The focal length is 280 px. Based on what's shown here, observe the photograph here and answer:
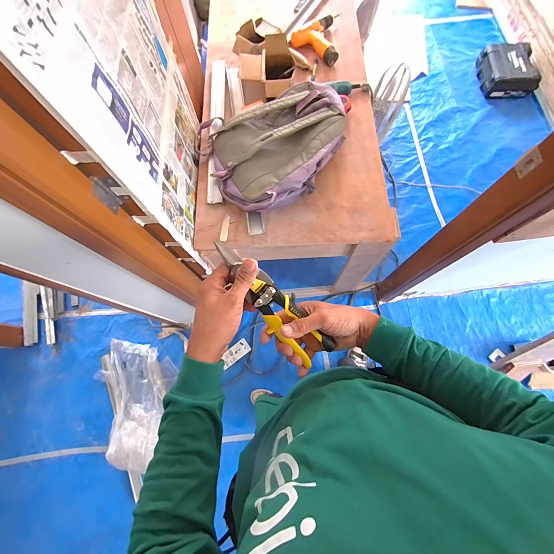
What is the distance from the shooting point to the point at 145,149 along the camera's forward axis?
1.893 feet

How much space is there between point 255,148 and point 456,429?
79.1cm

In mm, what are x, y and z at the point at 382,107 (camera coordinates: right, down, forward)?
(538, -864, 1406)

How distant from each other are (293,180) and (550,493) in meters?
0.732

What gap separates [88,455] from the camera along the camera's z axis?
1268 millimetres

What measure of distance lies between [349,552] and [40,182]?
498 mm

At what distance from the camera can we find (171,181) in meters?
0.708

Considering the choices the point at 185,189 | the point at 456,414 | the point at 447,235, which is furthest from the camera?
the point at 447,235

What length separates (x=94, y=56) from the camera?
429 mm

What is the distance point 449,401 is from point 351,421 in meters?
0.157

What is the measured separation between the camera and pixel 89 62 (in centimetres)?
41.7

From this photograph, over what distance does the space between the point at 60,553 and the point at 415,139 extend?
279.9 centimetres

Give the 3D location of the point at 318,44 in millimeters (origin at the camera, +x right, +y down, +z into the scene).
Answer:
(146, -827, 978)

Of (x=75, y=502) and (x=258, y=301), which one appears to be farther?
(x=75, y=502)

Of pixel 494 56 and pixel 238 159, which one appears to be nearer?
pixel 238 159

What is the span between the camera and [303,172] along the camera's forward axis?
0.773 meters

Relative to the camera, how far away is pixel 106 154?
44.9cm

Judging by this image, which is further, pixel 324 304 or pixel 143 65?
pixel 143 65

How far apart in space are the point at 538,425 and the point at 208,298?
40.9 centimetres

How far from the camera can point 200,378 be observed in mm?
355

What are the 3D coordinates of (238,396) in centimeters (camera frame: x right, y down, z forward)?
(-19.1, 59.4, 137.2)

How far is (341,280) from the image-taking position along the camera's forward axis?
1.252 meters

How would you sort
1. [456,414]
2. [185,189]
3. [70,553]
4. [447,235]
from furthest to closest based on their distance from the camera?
1. [70,553]
2. [447,235]
3. [185,189]
4. [456,414]
